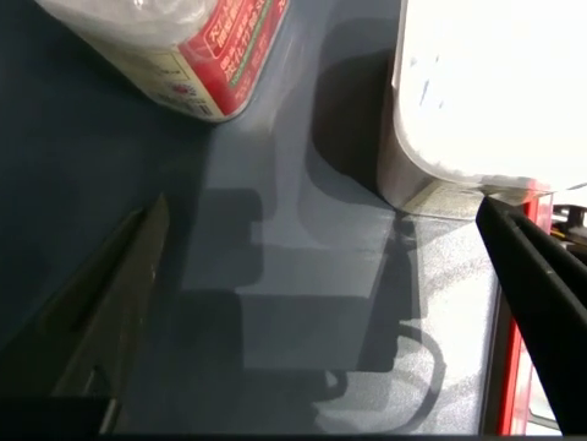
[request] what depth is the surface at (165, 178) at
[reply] Approximately 19.0 cm.
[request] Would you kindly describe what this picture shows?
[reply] Two dark gripper fingers reach in from the sides over a shadowed grey surface, with a red-labelled container at the upper left and a white, round-cornered container at the upper right.
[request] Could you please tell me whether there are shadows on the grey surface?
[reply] Yes, there are.
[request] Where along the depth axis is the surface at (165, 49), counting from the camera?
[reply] Around 12.3 cm.
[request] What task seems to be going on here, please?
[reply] Possibly reaching for a container
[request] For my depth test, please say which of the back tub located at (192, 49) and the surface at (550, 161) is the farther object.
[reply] The back tub located at (192, 49) is deeper.
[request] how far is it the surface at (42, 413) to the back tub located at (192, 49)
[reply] They're about 10.6 cm apart.
